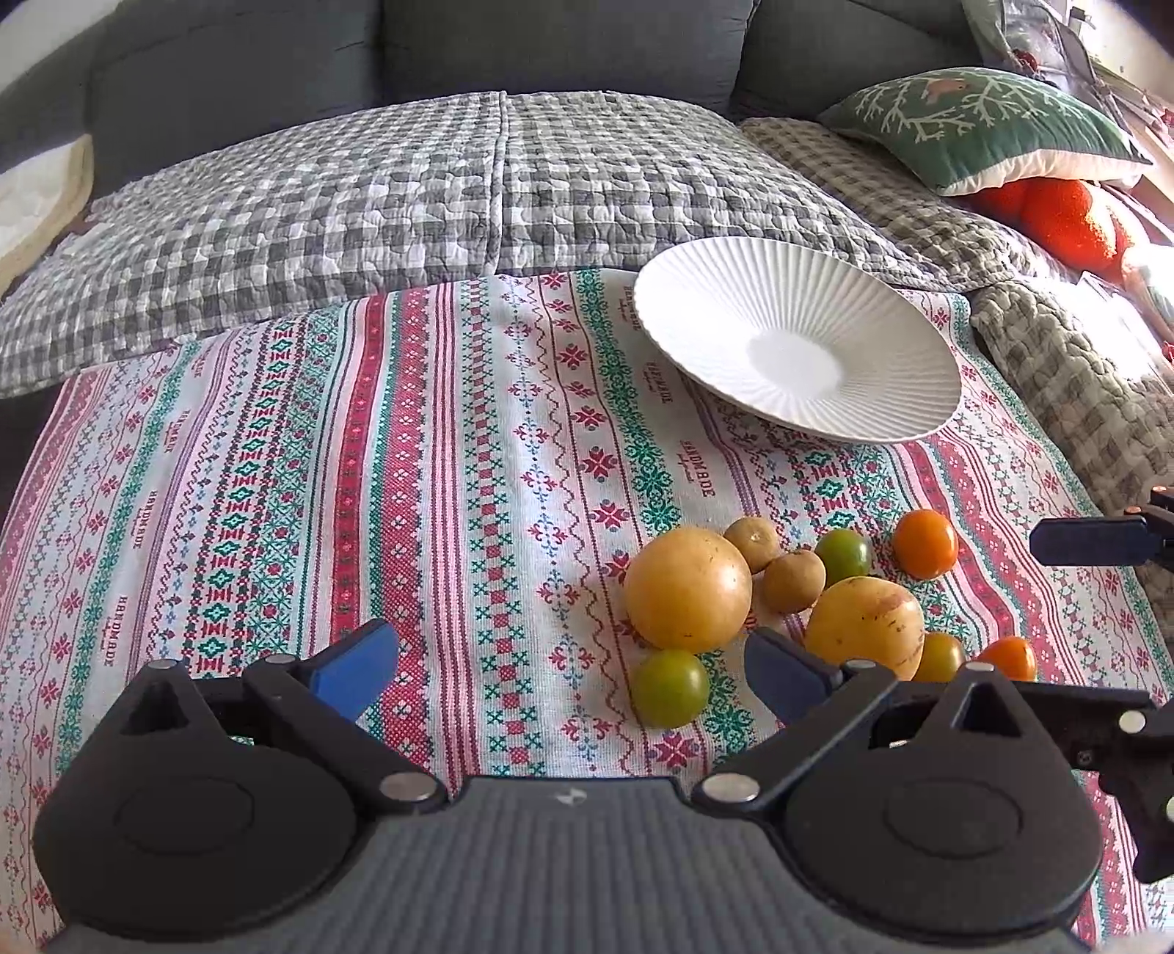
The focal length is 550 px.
Q: From the camera's view, is it untrue that the orange tomato at (923,538) is not to the right of the green tomato at (670,684)?
A) yes B) no
A: A
Q: If a scanner read the photo column by column starting from the left, which would it reach first: the green tomato at (670,684) or the orange tomato at (923,538)?
A) the green tomato B) the orange tomato
A: A
Q: Which way does the green pillow at (968,130) travel if it's shoved outward, away from the photo's middle, left or right?
A) right B) left
A: A
